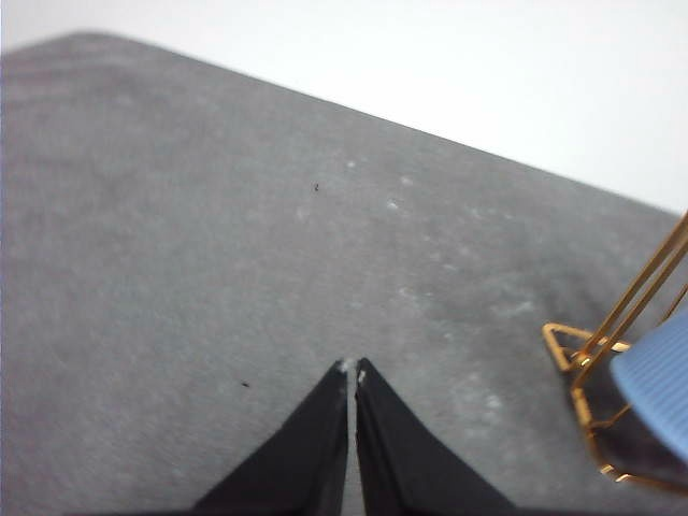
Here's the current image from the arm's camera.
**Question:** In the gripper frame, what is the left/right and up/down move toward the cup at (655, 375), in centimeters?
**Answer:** Shift 16.2 centimeters to the right and 8.1 centimeters down.

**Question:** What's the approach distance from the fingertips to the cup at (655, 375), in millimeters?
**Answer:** Approx. 121 millimeters.

